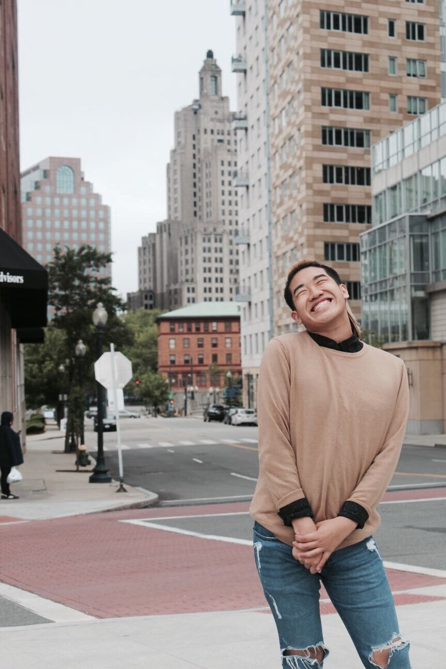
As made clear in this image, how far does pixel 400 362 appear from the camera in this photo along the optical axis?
3.67 metres

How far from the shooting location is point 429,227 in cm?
4575

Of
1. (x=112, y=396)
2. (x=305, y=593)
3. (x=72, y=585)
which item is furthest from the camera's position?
(x=112, y=396)

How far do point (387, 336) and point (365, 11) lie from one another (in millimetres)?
34504

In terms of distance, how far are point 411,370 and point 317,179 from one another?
29.0m

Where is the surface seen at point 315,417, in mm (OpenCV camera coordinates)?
(368, 329, 3426)

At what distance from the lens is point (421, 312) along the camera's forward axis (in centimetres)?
4603

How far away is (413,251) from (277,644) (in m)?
41.7

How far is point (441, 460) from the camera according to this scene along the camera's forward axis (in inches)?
1094

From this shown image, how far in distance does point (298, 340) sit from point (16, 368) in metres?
33.2

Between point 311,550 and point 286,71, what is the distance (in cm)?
7536

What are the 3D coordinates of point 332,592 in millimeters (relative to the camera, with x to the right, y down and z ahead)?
(444, 1049, 3498)

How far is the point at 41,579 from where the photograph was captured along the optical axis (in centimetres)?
948

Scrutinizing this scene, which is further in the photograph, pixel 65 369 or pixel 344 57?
pixel 344 57

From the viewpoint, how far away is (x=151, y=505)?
1808cm

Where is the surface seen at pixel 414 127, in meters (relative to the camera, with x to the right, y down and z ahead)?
(10.62, -11.51, 47.84)

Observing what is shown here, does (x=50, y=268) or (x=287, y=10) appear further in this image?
(x=287, y=10)

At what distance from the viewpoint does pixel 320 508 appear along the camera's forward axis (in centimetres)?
341

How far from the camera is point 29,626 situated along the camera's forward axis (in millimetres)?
6855

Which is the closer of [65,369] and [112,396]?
[112,396]

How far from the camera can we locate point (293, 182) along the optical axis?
73.3 meters

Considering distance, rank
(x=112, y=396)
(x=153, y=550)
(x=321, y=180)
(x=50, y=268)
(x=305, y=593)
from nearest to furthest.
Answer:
(x=305, y=593) < (x=153, y=550) < (x=112, y=396) < (x=50, y=268) < (x=321, y=180)

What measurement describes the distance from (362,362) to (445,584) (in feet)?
17.9
